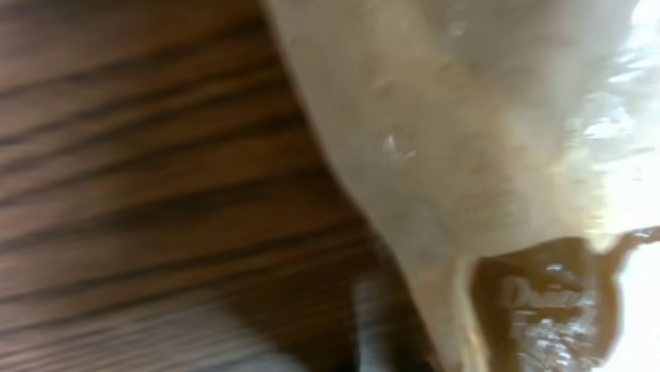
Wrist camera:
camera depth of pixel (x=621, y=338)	90mm
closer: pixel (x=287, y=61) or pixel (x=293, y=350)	Pixel (x=287, y=61)
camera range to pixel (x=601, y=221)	78mm
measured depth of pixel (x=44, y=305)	82mm
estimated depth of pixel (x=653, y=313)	87mm
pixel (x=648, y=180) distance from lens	75mm
